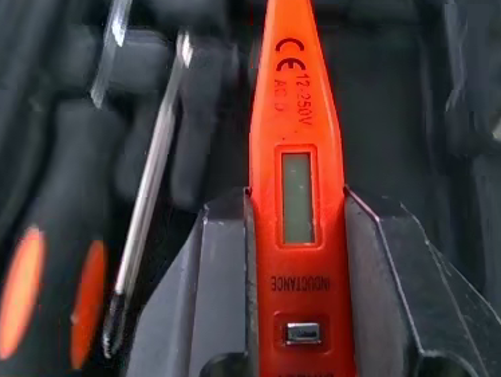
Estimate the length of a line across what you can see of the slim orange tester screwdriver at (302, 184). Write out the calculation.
True size ≈ 1.6 cm
Endpoints: (250, 186), (343, 184)
Apparent size = √((343 − 250)² + (186 − 184)²) = 93 px
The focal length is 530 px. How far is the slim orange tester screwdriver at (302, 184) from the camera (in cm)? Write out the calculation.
Depth = focal length × true size ÷ apparent size = 530 × 1.6 ÷ 93 = 9.1 cm
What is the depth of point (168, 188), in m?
0.15
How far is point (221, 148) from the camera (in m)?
0.15
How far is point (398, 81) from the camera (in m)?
0.17
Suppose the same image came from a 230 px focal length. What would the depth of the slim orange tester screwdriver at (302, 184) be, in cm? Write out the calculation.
Depth = focal length × true size ÷ apparent size = 230 × 1.6 ÷ 93 = 4.0 cm
